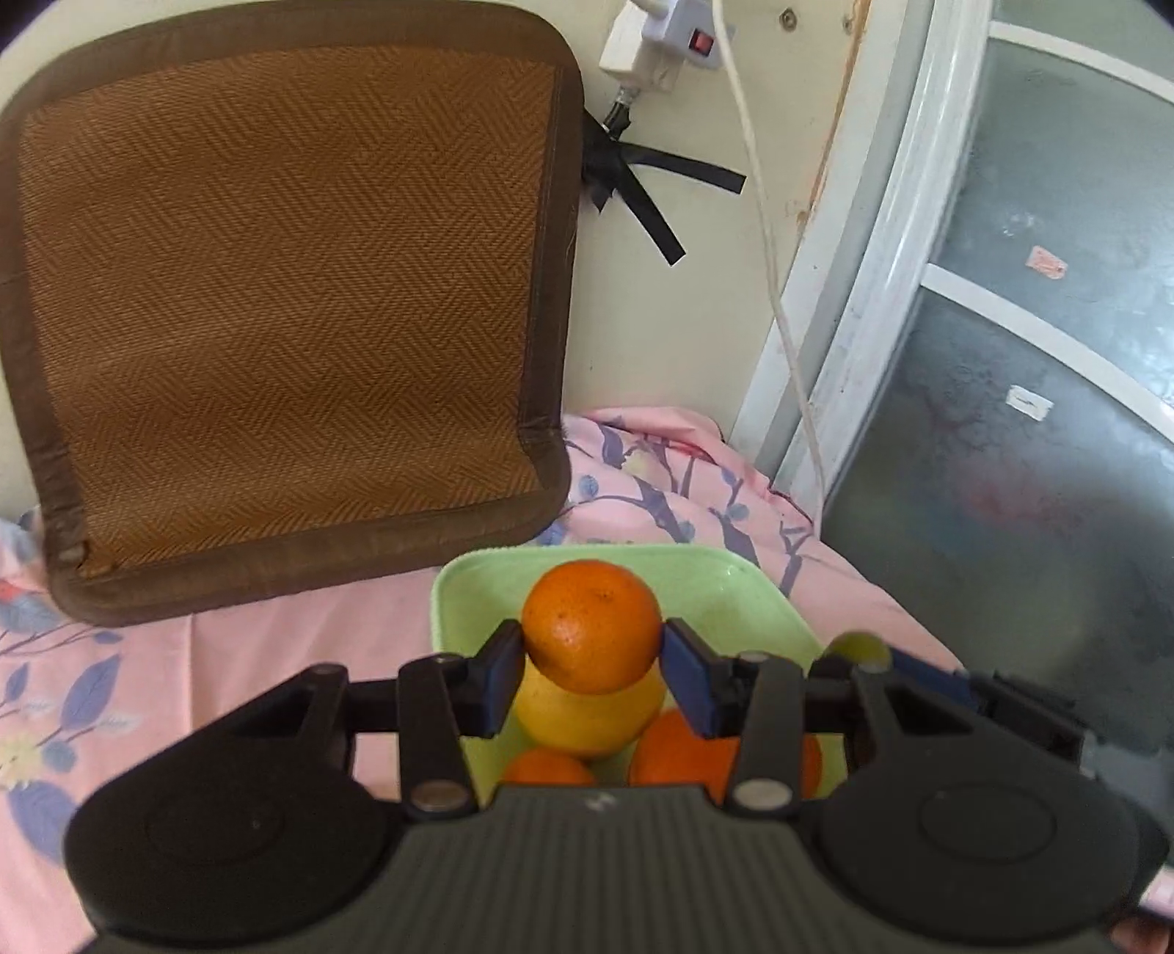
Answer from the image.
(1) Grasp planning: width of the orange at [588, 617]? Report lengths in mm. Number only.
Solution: 37
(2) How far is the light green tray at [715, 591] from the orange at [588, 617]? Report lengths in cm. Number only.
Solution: 17
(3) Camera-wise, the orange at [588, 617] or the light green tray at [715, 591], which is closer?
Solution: orange
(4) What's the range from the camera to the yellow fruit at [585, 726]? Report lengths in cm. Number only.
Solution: 19
